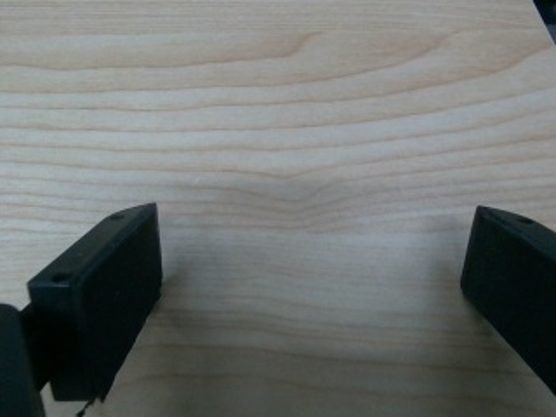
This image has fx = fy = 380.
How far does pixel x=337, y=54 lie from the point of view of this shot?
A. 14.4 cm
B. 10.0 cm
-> A. 14.4 cm
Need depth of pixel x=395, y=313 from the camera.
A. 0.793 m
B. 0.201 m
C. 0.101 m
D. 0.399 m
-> C. 0.101 m
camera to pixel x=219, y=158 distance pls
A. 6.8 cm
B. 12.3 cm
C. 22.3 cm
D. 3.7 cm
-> B. 12.3 cm
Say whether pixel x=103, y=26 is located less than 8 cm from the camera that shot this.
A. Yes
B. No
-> B. No
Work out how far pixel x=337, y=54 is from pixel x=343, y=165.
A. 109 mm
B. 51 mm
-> B. 51 mm
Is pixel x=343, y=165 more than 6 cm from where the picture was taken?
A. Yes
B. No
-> A. Yes
